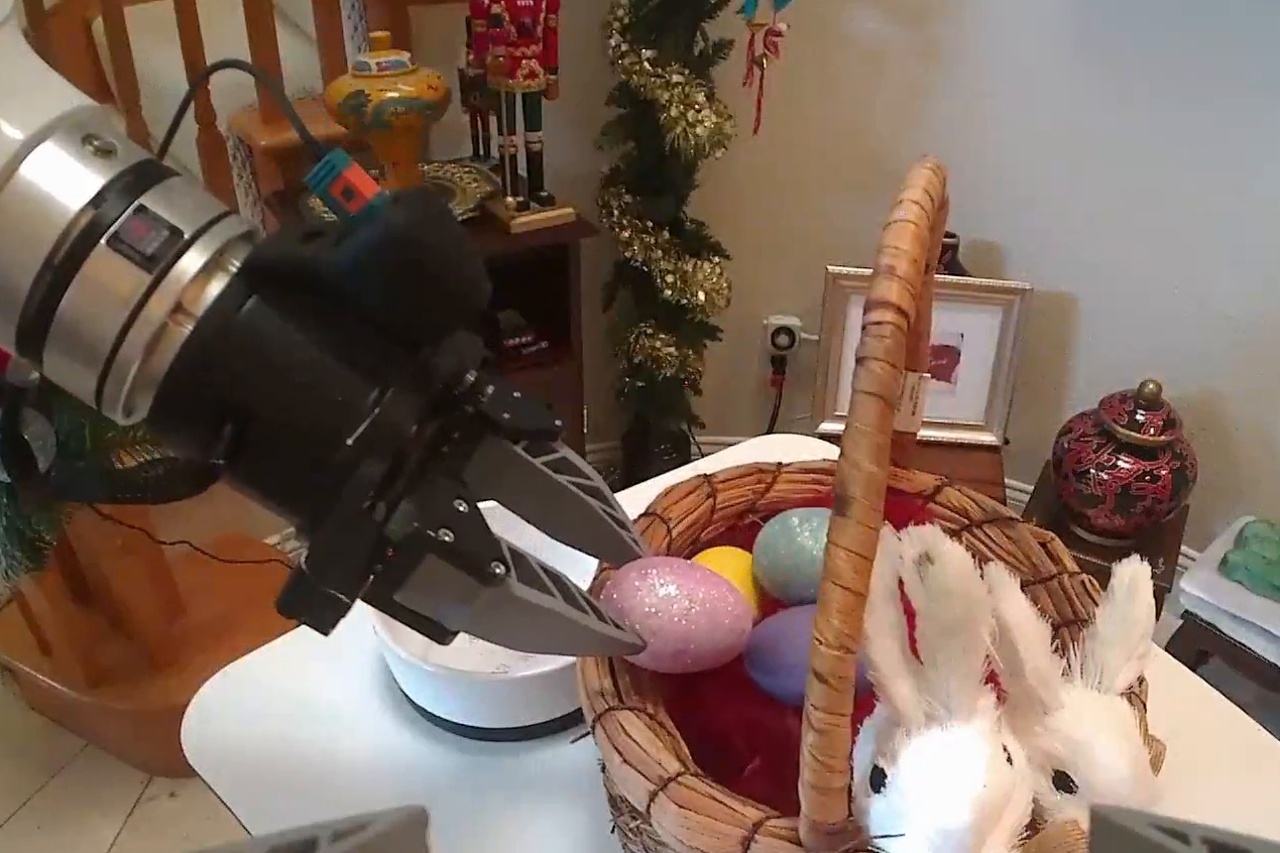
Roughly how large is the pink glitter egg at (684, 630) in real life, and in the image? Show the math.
Physical size ≈ 4.3 cm
Edge pixels: (660, 556), (698, 672)
Size in pixels = √((698 − 660)² + (672 − 556)²) = 122 px
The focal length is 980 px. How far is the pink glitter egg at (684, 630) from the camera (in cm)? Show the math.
Distance from the camera = focal length × physical size ÷ size in pixels = 980 × 4.3 ÷ 122 = 34.5 cm
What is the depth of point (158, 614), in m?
1.27
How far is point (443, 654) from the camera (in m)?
0.50
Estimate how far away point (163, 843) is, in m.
1.30
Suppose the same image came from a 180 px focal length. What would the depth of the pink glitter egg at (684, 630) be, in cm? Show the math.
Distance from the camera = focal length × physical size ÷ size in pixels = 180 × 4.3 ÷ 122 = 6.3 cm
